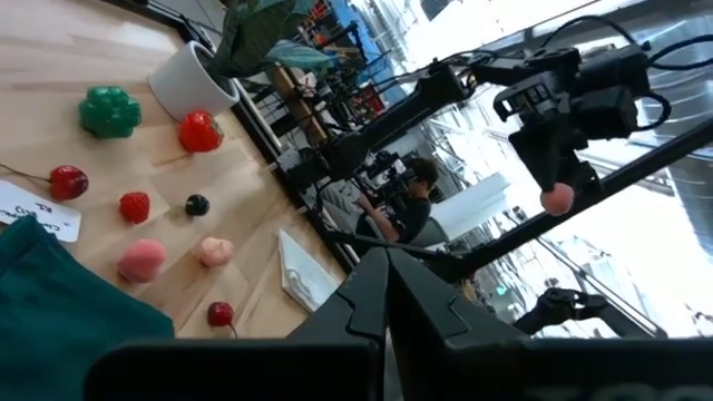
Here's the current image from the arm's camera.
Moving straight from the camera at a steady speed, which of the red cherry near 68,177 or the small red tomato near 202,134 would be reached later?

the small red tomato

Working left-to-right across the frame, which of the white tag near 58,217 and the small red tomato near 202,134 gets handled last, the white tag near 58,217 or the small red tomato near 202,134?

the small red tomato

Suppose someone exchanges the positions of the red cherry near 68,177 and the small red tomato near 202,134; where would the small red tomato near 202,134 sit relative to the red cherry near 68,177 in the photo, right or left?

left

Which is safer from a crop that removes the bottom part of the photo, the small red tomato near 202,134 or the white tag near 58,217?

the small red tomato

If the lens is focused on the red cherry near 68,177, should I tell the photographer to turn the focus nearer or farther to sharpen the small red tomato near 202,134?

farther

